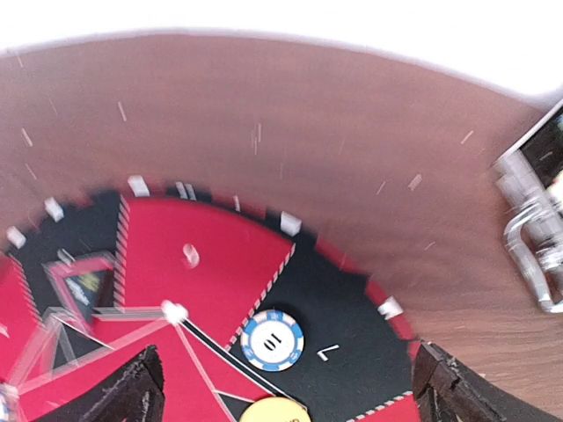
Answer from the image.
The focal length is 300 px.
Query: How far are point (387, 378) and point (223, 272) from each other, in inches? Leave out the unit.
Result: 5.7
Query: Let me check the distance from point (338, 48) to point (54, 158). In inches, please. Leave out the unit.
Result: 13.0
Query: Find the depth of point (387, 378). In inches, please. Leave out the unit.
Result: 7.2
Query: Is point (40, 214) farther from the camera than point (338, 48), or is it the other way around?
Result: point (338, 48)
